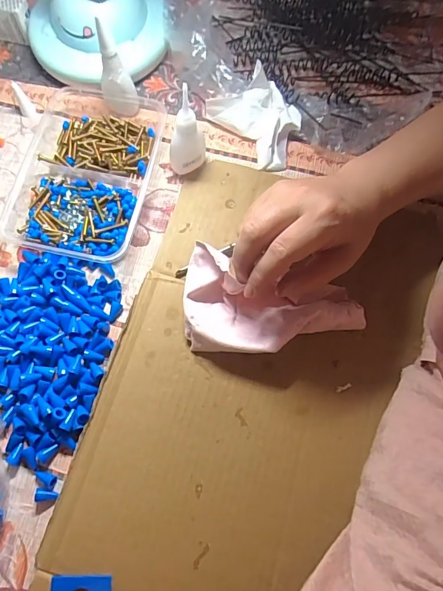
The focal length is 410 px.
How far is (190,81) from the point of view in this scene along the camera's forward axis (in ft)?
1.354

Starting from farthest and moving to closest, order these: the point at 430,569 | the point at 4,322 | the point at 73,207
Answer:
the point at 73,207 → the point at 4,322 → the point at 430,569

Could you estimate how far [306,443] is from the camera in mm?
317

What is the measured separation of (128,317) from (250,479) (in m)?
0.157

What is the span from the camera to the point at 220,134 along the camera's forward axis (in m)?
0.411

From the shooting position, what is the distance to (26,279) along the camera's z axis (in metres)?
0.341

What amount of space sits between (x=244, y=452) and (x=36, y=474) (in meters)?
0.157

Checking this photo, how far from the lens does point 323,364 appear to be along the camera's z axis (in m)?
0.337

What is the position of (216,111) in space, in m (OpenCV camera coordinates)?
(-0.006, -0.177, 0.403)

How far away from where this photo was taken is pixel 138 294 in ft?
1.139

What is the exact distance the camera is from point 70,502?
28.9cm

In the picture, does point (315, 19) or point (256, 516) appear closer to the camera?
point (256, 516)

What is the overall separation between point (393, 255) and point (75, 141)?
1.029ft

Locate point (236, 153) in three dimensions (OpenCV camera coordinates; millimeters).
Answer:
(13, -139, 408)

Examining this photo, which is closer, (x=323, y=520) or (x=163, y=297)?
(x=323, y=520)

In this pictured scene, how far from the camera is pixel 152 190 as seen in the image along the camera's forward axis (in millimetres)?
386

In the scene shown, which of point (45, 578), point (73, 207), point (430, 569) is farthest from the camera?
point (73, 207)

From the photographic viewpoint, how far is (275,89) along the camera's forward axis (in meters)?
0.396

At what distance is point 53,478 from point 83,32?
15.69 inches

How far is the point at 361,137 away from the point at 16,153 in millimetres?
338

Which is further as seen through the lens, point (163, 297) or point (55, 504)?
point (163, 297)

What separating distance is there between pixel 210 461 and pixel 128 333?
11.8cm

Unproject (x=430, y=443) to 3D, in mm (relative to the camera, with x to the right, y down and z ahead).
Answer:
(118, 84, 243)
